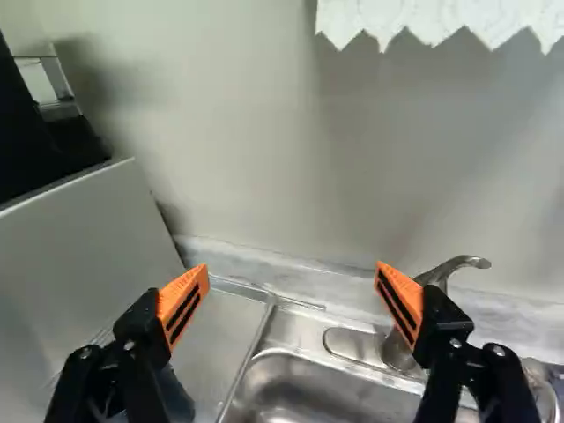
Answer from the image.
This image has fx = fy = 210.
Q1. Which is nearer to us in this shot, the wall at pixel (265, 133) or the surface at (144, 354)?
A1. The surface at (144, 354)

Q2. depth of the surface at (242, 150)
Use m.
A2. About 0.368 meters

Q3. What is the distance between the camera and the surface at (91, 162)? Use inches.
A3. About 12.6 inches

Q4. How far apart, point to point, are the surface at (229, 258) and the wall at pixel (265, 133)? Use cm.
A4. About 30.1 centimeters

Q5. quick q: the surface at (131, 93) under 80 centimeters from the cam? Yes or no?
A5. Yes

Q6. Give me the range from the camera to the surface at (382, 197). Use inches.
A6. About 13.4 inches

